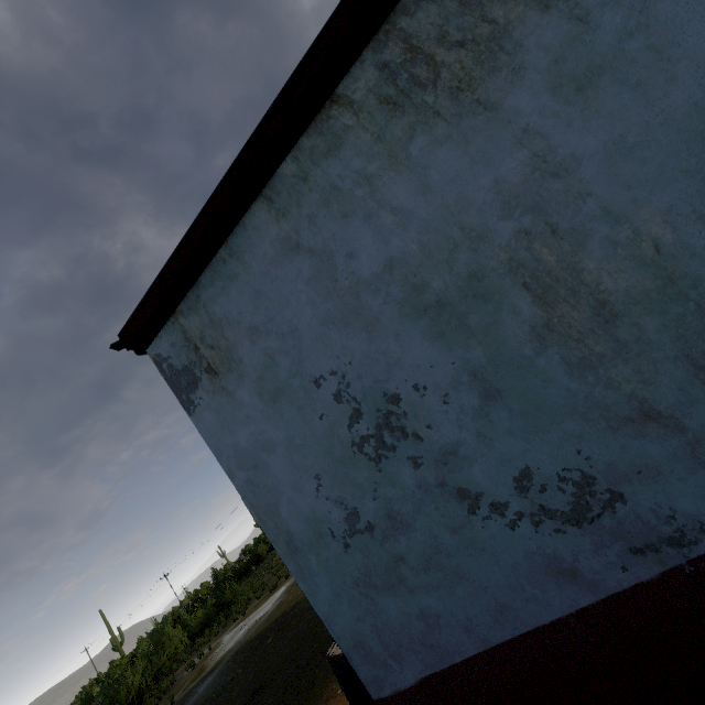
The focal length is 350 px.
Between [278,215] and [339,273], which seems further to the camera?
[278,215]

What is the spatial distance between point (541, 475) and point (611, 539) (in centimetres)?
43

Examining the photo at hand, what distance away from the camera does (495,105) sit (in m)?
1.86

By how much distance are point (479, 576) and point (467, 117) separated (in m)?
2.61

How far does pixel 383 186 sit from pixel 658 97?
1.32m

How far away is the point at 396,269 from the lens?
2.14 meters

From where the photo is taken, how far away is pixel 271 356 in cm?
255

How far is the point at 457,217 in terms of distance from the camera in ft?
6.49

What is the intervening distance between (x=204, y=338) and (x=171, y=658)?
26.4 meters

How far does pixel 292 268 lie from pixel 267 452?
1360 millimetres

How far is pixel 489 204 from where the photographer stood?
1907 millimetres

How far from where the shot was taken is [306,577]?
2.57 meters

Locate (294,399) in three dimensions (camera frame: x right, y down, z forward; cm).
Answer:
(-41, 33, 250)

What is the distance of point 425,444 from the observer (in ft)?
7.04

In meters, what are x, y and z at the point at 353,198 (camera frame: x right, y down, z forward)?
(0.00, -0.97, 2.22)

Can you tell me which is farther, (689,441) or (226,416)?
(226,416)

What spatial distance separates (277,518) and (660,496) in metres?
2.32

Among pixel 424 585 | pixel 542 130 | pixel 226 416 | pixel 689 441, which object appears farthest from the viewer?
pixel 226 416

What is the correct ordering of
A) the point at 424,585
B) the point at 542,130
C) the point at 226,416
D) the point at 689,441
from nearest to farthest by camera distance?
the point at 689,441, the point at 542,130, the point at 424,585, the point at 226,416

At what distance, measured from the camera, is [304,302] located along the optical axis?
241 cm

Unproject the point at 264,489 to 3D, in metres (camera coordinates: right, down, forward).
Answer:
(-0.66, 1.04, 2.67)

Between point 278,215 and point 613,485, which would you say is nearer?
point 613,485

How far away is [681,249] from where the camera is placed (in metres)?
1.60
